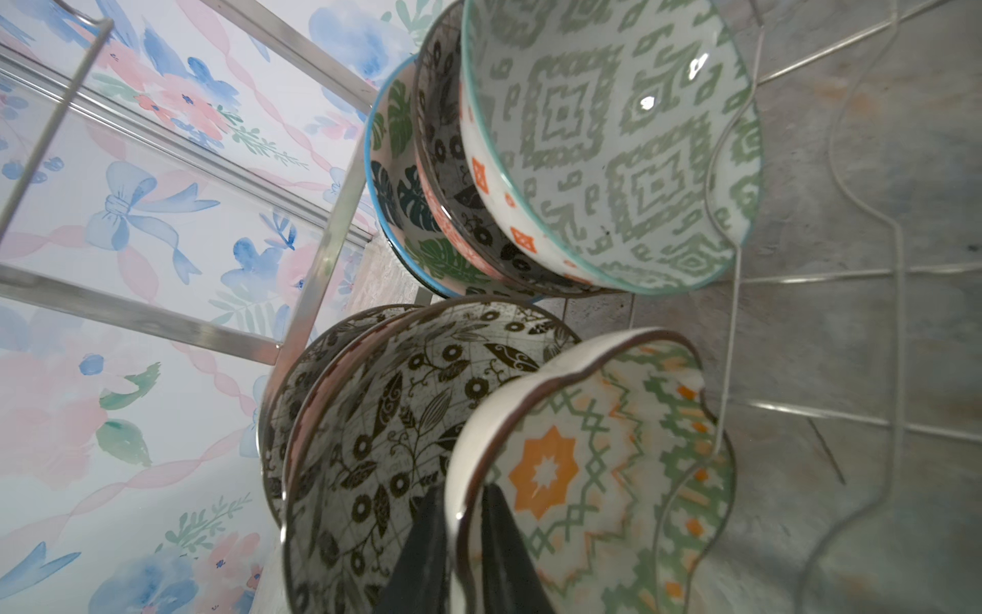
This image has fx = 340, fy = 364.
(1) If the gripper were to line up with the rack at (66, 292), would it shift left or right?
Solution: Hmm, left.
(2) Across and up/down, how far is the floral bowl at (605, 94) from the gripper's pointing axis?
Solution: You'd move 6.6 cm to the right and 9.8 cm up.
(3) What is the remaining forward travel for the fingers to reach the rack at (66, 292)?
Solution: That'd be 7.3 cm.
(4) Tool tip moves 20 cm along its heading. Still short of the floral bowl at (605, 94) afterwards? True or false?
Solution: false
